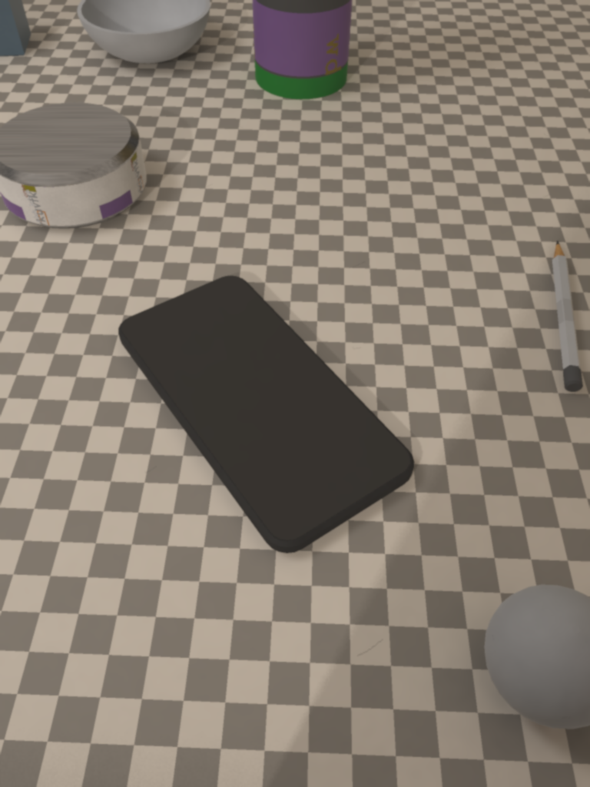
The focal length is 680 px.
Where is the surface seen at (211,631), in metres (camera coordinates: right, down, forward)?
(-0.030, 0.085, 0.241)

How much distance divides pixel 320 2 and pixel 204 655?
1.314 ft

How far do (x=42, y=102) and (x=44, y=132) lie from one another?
0.371 feet

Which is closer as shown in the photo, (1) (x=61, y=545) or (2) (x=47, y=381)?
(1) (x=61, y=545)

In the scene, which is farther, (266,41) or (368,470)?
(266,41)

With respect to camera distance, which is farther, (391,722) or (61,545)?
(61,545)

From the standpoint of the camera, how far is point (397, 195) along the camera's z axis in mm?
411

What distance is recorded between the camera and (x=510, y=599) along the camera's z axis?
219mm

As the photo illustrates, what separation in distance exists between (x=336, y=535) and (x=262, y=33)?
362 mm

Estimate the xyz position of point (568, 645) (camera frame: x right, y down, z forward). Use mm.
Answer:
(80, 73, 197)

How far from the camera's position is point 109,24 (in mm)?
532

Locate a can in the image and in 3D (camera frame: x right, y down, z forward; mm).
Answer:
(70, 164), at (-122, -124, 366)

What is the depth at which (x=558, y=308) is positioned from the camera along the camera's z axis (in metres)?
0.341

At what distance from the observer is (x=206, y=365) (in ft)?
1.018

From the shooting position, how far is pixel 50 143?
0.379 metres

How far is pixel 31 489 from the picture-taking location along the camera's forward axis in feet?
0.909

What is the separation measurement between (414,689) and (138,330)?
0.199 meters

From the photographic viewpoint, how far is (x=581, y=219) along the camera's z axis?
39.7cm

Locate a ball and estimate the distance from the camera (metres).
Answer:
(542,655), 0.198 metres
